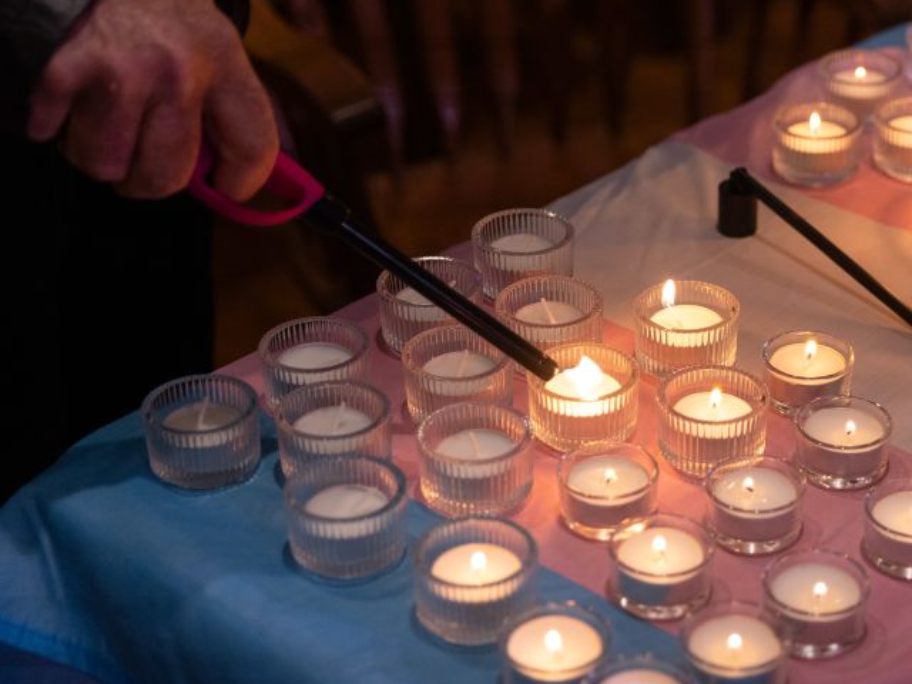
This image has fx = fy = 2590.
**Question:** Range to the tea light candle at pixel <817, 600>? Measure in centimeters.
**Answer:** It's about 111.5 cm away.

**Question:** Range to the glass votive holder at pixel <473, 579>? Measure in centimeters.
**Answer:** It's about 111.4 cm away.

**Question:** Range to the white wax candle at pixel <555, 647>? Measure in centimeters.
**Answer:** It's about 109.0 cm away.

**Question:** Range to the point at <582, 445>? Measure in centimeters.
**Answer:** It's about 122.7 cm away.

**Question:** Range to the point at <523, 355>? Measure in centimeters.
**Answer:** It's about 122.5 cm away.

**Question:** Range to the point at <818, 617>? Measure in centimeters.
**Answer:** It's about 110.4 cm away.

